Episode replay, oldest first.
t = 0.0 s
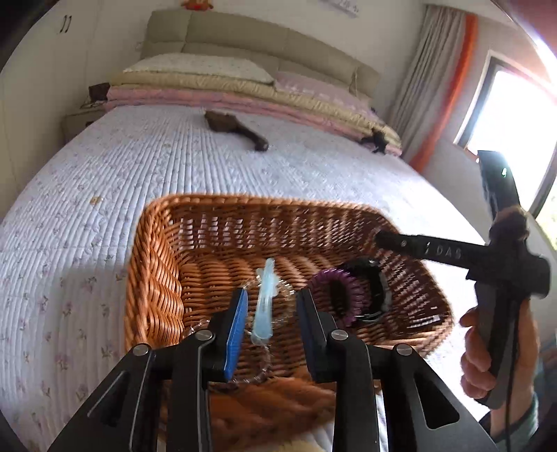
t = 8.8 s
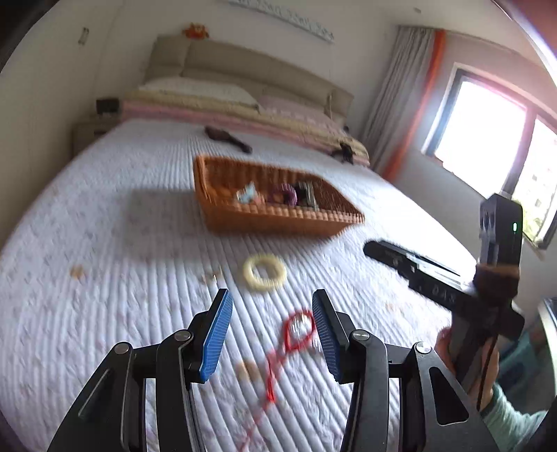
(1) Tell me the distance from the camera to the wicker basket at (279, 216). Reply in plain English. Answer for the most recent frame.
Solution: The depth is 10.8 inches.
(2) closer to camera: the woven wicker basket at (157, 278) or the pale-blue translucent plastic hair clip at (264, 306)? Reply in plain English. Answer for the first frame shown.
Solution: The woven wicker basket is in front.
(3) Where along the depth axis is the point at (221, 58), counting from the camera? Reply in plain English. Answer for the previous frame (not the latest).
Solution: Its depth is about 30.2 inches.
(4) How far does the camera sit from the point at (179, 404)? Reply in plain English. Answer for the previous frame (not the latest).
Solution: Depth: 1.7 inches.
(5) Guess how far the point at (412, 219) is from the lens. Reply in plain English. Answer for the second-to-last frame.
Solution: It's about 18.8 inches away.
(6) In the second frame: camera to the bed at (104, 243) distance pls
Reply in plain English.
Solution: Depth: 8.0 inches.
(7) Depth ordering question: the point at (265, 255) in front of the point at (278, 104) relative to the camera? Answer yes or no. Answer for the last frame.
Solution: yes
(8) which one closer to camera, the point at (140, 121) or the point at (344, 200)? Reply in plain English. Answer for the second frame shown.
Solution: The point at (344, 200) is closer to the camera.
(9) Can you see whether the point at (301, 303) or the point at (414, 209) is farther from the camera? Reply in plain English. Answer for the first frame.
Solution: The point at (414, 209) is farther.
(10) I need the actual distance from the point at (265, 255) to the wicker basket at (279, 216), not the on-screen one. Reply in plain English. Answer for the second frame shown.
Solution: 2.1 inches or so.
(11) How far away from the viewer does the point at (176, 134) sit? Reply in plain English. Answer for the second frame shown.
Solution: Around 26.3 inches.
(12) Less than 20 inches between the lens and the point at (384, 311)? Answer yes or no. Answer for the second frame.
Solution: yes
